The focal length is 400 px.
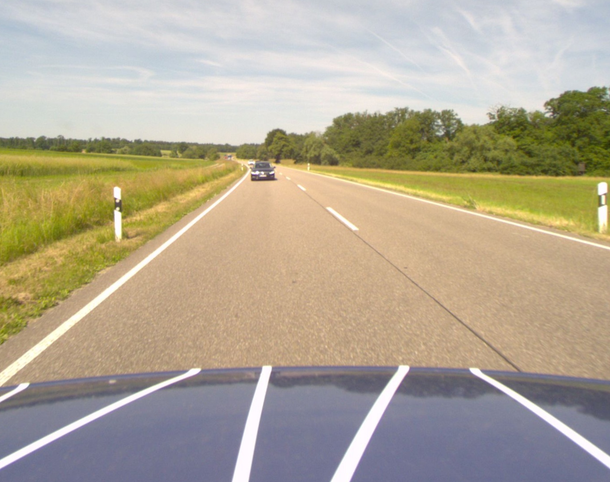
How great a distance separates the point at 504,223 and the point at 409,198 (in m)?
6.42

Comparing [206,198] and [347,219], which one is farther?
[206,198]

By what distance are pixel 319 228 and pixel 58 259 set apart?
5.44 m

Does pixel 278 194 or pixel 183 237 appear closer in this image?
pixel 183 237

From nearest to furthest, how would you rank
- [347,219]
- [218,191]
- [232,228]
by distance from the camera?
[232,228] < [347,219] < [218,191]

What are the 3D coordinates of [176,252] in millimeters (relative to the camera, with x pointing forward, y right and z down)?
(7571, -2408, 209)

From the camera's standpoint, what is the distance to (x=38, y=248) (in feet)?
24.1

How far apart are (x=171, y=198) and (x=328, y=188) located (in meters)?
8.88

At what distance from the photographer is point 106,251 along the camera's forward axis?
7.27 m

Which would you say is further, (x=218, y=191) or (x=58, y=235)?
(x=218, y=191)

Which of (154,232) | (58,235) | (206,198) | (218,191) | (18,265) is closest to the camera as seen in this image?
(18,265)

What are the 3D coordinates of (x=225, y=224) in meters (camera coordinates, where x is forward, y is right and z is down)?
(10.74, -2.13, -0.45)

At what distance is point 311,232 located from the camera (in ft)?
30.8

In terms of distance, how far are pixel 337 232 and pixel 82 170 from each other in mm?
24860

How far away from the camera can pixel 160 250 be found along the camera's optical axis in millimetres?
7753

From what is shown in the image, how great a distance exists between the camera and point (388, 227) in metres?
9.91

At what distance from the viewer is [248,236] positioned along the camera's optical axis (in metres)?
8.90

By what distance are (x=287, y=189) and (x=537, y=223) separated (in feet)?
42.1

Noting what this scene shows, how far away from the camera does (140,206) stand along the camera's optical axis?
13.5 metres

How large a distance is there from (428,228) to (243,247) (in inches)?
177

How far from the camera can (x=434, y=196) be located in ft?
57.2

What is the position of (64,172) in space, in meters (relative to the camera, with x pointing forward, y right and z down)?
(25.14, -15.93, -4.40)

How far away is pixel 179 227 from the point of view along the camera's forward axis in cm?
1030
